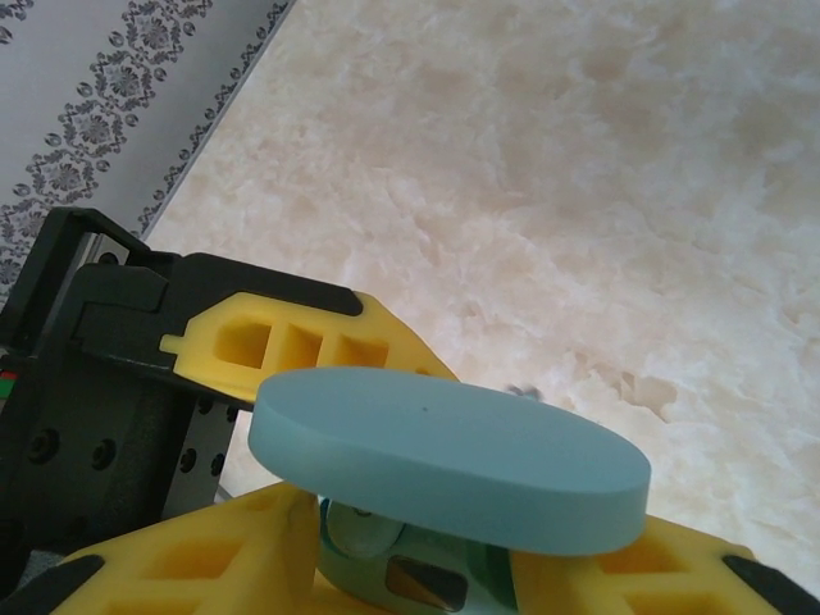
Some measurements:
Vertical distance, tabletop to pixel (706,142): 0.0 cm
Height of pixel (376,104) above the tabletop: 0.0 cm
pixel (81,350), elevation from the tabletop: 33.4 cm
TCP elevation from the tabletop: 31.5 cm
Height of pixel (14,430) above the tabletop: 34.2 cm
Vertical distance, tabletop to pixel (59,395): 33.7 cm
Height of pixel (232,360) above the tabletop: 32.2 cm
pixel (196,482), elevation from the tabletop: 28.9 cm
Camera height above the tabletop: 40.8 cm
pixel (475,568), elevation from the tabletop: 30.9 cm
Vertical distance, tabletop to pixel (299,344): 31.6 cm
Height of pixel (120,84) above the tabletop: 7.1 cm
